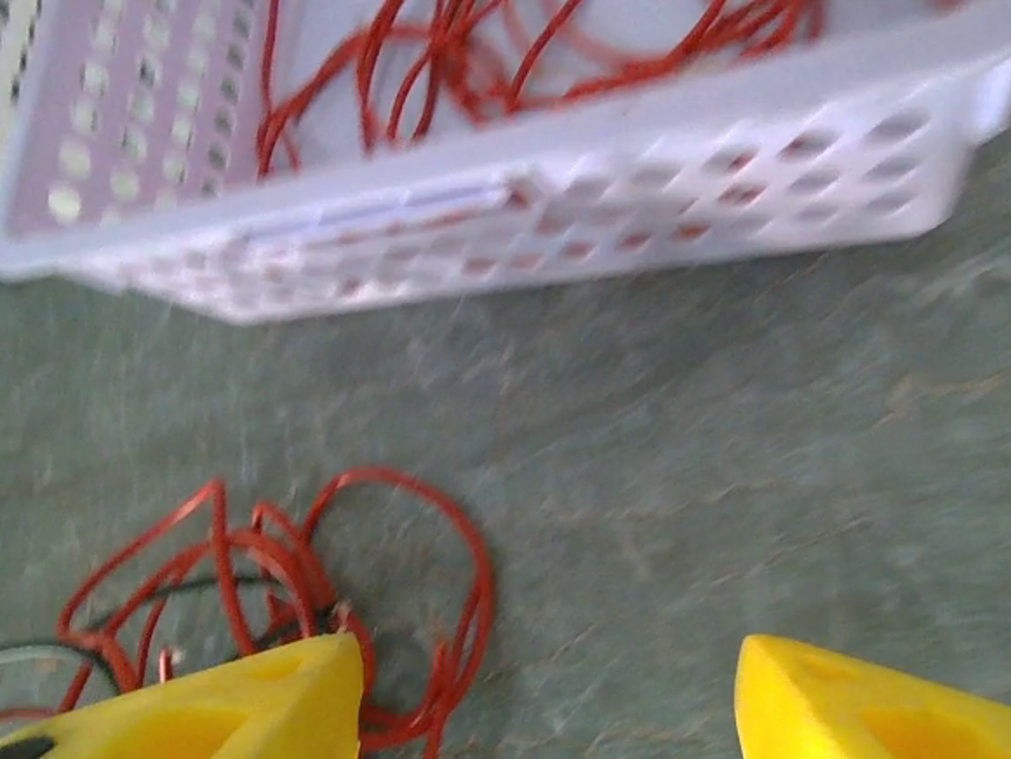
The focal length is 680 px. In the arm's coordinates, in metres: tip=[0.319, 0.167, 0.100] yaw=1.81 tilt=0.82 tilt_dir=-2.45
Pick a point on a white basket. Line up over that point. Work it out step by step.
White basket: pixel (832, 143)
Going straight down, the gripper lands at: (697, 636)
Error right in the picture ≈ 0.043 m
Error up in the picture ≈ 0.088 m
Picture right, in the arm's axes = (cos(yaw), sin(yaw)) = (cos(1.81), sin(1.81)) = (-0.237, 0.972)
Picture up, in the arm's axes = (-sin(yaw), cos(yaw)) = (-0.972, -0.237)
Move = error right × picture right + error up × picture up = 0.043 × (-0.237, 0.972) + 0.088 × (-0.972, -0.237) = (-0.096, 0.021) m
New position = tip + move = (0.319, 0.167) + (-0.096, 0.021) = (0.223, 0.188) m
Length of the move = √((-0.096)² + 0.021²) = 0.098 m
Lined up to begin with (within 0.02 m)? 0.098 ≥ 0.02, so no
